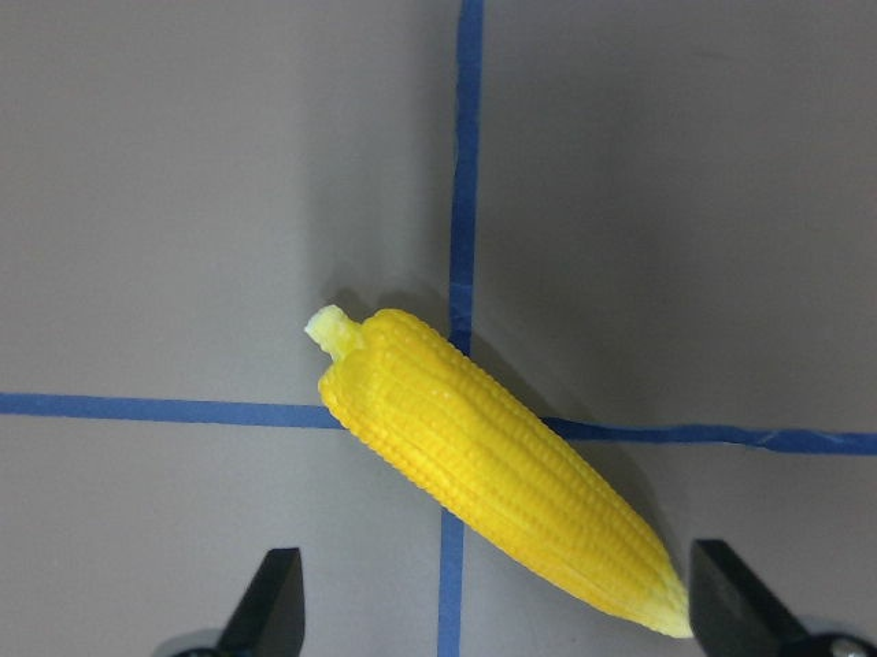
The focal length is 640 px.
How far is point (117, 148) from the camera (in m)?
0.263
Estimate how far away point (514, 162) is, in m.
0.262
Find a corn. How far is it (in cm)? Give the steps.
Location: (406, 393)
Opposite edges: (464, 521), (543, 424)
Size in pixels = sqrt((543 - 464)^2 + (521 - 424)^2) = 125 px
Physical size ≈ 4.7 cm
Depth = focal length * physical size / size in pixels = 640 * 4.7 / 125 = 24.1 cm
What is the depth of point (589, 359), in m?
0.272
